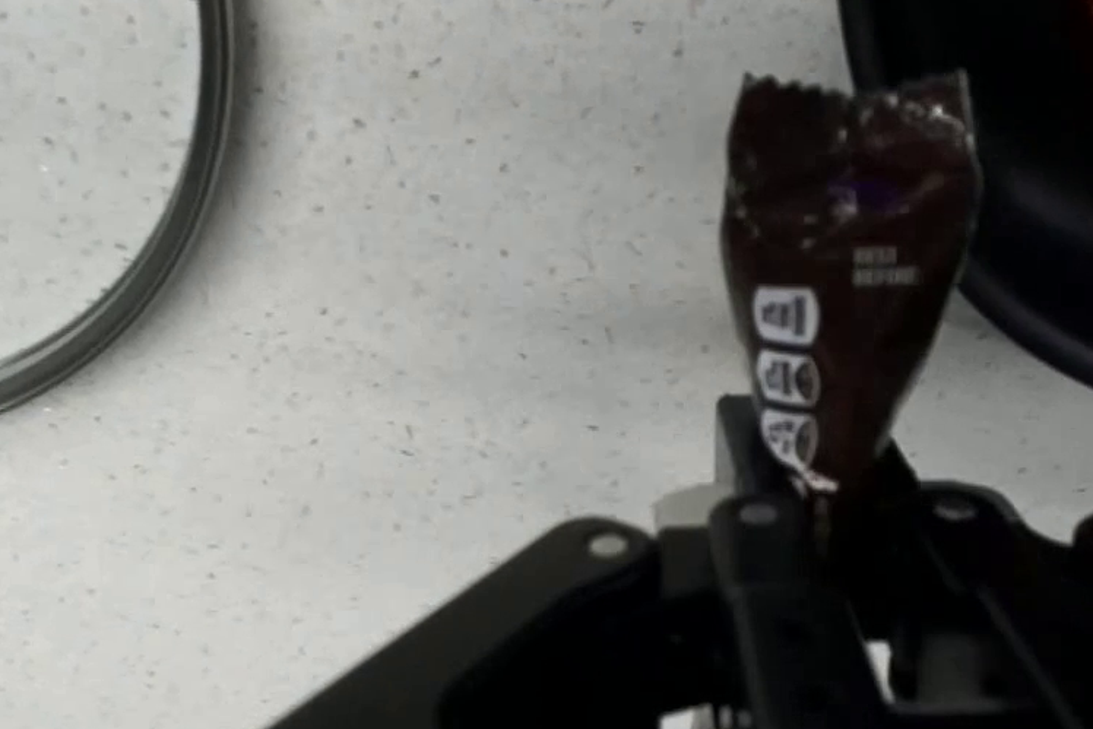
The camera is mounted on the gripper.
5 centimeters wide hole, the dark brown wrapped bar near (x=848, y=221) pass or not
[A] No [B] Yes
[B]

how long the dark brown wrapped bar near (x=848, y=221) is?
[A] 5 centimeters [B] 8 centimeters [C] 13 centimeters
[A]

